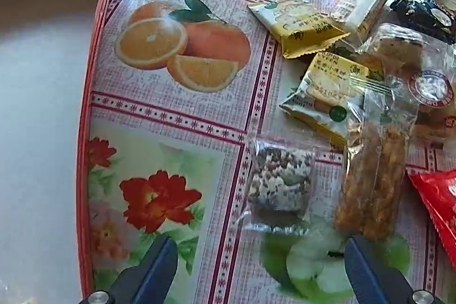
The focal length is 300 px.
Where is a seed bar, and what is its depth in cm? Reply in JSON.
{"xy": [280, 184], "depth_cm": 13.9}
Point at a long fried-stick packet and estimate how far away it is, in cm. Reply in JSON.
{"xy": [374, 181], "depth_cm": 14.0}
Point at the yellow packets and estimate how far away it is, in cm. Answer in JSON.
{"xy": [302, 32], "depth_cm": 17.4}
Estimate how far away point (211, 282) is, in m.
0.133
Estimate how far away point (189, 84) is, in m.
0.161
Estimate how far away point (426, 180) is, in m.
0.149
